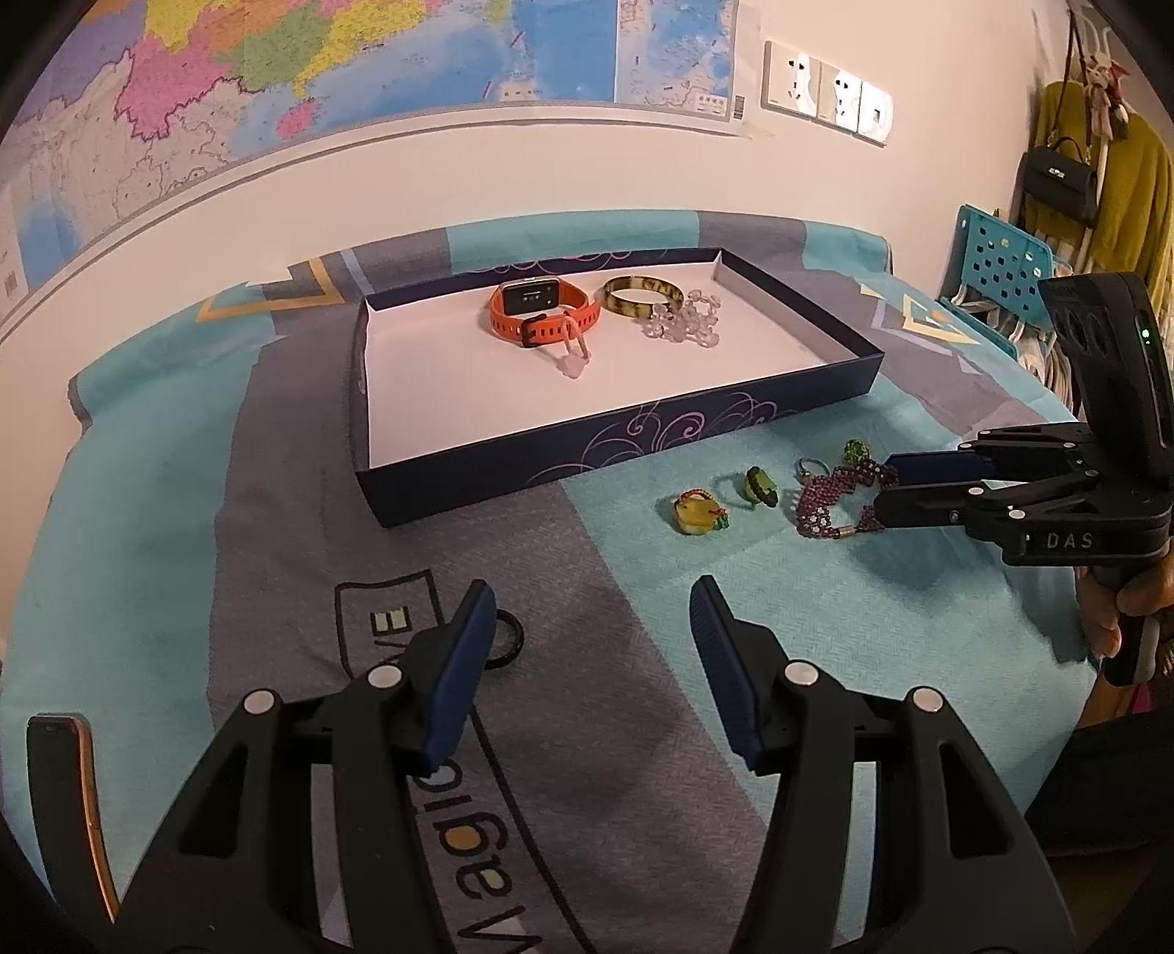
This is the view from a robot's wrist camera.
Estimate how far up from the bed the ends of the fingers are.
2.4 centimetres.
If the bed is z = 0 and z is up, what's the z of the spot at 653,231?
2.0 centimetres.
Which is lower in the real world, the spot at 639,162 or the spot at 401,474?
The spot at 401,474.
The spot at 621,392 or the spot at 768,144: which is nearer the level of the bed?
The spot at 621,392.
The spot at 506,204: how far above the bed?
5.3 centimetres.
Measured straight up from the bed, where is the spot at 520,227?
3.3 centimetres.
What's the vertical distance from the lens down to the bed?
14.2 centimetres.
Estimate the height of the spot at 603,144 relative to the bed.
10.8 centimetres.
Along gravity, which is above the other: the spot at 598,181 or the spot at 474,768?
The spot at 598,181.
